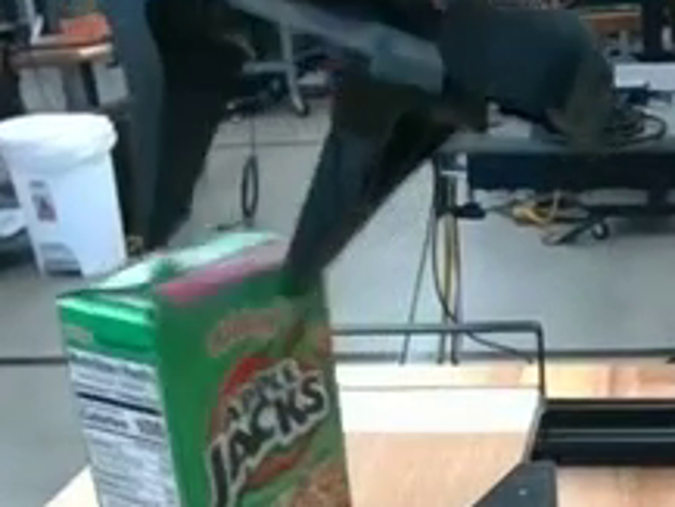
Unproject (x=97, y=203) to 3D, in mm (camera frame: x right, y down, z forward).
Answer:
(-887, -181, 4169)

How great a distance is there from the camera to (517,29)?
0.268 metres

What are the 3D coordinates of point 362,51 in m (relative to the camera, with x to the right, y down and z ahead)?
(0.008, -0.054, 0.278)

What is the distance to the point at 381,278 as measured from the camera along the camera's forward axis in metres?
3.841

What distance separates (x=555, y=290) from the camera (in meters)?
3.452

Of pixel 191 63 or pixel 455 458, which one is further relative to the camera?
pixel 455 458

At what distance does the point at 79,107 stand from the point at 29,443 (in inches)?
89.33

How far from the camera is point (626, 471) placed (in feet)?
2.206

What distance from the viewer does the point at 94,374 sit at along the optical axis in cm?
30.4

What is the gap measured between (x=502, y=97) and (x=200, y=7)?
102 millimetres

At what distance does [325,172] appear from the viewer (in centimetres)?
30.0

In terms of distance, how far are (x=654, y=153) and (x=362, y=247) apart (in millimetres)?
3170

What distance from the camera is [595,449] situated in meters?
0.684

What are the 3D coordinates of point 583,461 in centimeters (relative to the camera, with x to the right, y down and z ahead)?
(17.3, 14.7, 68.8)

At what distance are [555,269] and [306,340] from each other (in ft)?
11.245

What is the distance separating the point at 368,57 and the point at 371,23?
0.053 ft

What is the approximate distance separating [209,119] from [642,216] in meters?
4.048

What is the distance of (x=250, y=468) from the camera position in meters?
0.325

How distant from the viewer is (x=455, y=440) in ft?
1.459
